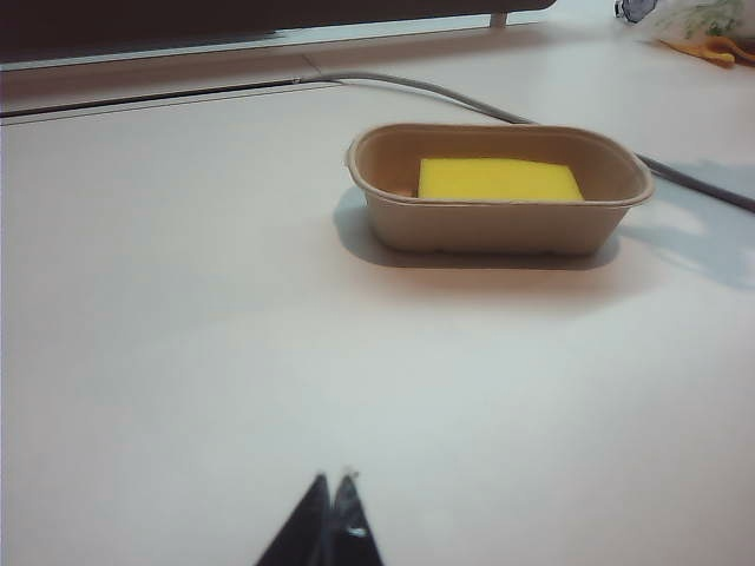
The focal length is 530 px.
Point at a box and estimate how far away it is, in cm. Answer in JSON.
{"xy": [496, 225], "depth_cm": 31.1}
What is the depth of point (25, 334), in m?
0.27
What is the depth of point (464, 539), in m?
0.20
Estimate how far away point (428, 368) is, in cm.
26.7
